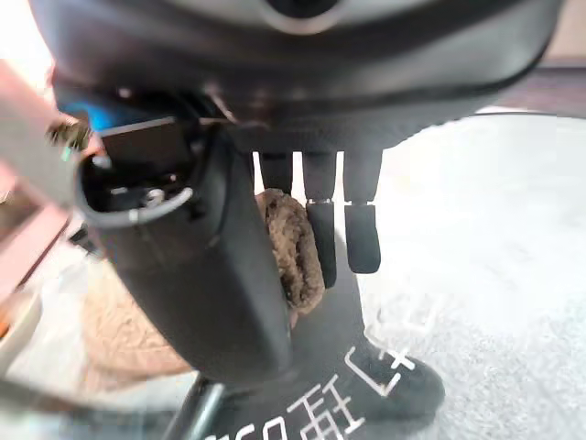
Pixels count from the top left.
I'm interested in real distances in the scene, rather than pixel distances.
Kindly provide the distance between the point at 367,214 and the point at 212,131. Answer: 8.4 centimeters
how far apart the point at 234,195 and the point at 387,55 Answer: 4.1 centimeters
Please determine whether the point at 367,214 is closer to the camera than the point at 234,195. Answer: no
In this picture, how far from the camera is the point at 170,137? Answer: 5.5 centimeters
